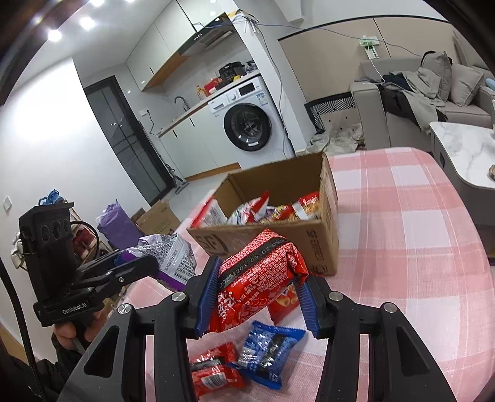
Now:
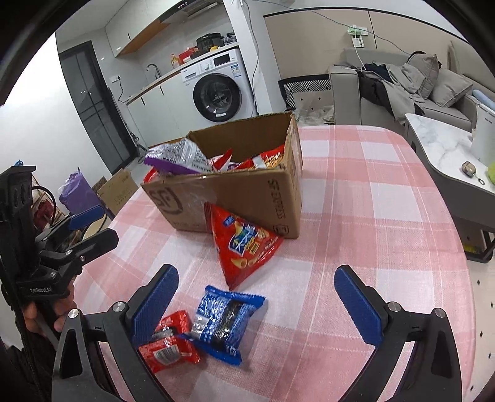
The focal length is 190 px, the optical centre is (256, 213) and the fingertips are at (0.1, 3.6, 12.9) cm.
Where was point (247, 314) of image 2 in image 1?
[289, 346]
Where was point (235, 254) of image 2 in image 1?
[279, 293]
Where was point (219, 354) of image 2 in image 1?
[262, 381]
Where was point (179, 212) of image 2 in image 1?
[225, 254]
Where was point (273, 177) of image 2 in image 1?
[311, 228]
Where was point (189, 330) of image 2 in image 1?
[236, 360]
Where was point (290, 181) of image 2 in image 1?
[326, 228]
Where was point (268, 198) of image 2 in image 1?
[307, 244]
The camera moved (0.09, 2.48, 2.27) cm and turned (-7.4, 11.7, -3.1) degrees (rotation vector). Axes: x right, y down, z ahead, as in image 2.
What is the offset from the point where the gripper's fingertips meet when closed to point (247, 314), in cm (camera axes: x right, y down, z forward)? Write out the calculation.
In image 1: (289, 346)
Lens distortion: too large to triangulate
Depth ~ 17.1 cm
Right of the camera ~ -0.9 cm
Down from the camera ~ 10.1 cm
From the fingertips = (right, down, depth) - fingertips = (-0.9, 10.1, 17.1) - (0.1, 3.6, 12.9) = (-1.0, 6.5, 4.2) cm
Is that point where the fingertips would close? no
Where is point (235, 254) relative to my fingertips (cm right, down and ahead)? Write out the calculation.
In image 1: (279, 293)
Lens distortion: too large to triangulate
Depth ~ 20.0 cm
Right of the camera = (x - centre x) * depth / focal length = (235 - 256) * 20.0 / 190 = -2.2 cm
Down from the camera = (y - centre y) * depth / focal length = (254 - 213) * 20.0 / 190 = 4.3 cm
From the fingertips = (right, down, depth) - fingertips = (-2.2, 4.3, 20.0) - (0.1, 3.6, 12.9) = (-2.3, 0.7, 7.1) cm
Is that point where the fingertips would close? no
